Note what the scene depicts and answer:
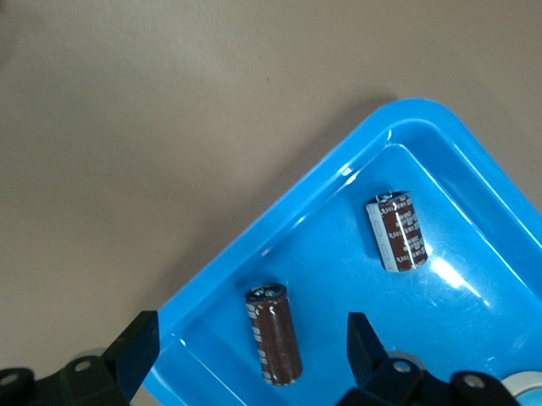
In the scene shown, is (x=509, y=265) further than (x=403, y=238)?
Yes

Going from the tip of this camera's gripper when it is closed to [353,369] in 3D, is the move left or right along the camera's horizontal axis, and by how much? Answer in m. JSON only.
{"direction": "right", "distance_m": 0.044}

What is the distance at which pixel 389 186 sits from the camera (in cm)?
22.6

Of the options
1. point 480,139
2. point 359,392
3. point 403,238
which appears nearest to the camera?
point 359,392

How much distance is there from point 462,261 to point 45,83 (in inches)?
12.51

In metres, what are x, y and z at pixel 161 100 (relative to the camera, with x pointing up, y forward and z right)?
(0.073, 0.224, -0.077)

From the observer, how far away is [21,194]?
235 mm

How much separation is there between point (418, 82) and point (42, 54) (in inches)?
10.07

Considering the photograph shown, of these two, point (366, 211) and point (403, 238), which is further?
point (366, 211)

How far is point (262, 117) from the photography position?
22.4 centimetres

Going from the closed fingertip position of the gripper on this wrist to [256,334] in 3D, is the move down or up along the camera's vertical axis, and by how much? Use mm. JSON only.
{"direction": "down", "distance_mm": 23}

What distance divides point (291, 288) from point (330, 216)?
60 millimetres

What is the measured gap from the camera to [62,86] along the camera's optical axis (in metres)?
0.225

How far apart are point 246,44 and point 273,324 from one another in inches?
7.32

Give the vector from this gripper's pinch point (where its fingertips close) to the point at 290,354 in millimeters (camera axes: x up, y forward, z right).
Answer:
(-36, 53, 22)

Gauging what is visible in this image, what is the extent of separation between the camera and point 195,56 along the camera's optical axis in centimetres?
22.0

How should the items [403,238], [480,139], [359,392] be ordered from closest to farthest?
[359,392] → [403,238] → [480,139]

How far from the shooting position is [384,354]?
116mm

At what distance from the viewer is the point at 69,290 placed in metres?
0.244

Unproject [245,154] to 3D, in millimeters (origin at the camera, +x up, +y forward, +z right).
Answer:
(36, 228, -20)

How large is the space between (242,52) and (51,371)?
28.0cm

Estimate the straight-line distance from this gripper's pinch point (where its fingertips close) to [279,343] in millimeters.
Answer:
59

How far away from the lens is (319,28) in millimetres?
216

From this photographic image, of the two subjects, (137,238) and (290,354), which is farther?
(137,238)

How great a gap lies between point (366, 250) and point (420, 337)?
0.078 meters

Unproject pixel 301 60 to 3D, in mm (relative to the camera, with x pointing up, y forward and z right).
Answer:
(98, 219, 19)

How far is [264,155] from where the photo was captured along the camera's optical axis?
0.746 ft
